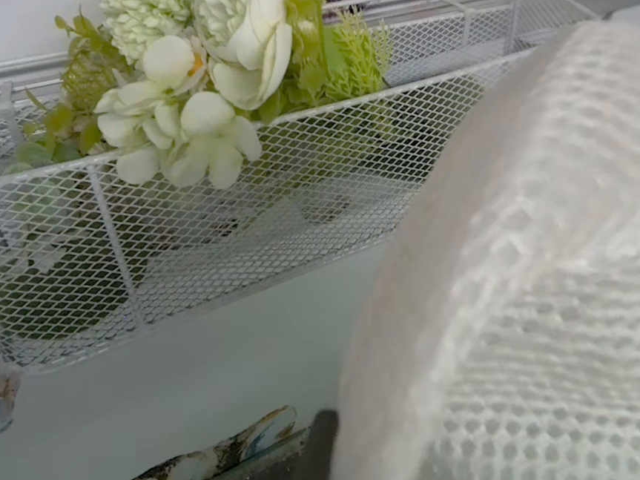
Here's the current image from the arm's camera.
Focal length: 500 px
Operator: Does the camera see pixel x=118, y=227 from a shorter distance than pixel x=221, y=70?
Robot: no
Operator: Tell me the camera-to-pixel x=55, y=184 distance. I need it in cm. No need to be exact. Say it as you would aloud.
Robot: twenty-one centimetres
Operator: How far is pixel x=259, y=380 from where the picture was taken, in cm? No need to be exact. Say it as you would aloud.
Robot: fifty-five centimetres
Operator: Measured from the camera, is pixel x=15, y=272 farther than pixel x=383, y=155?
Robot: no
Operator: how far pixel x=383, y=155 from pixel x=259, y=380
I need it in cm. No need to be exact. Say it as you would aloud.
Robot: thirty-three centimetres
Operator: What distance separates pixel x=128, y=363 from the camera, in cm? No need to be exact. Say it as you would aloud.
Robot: forty-six centimetres
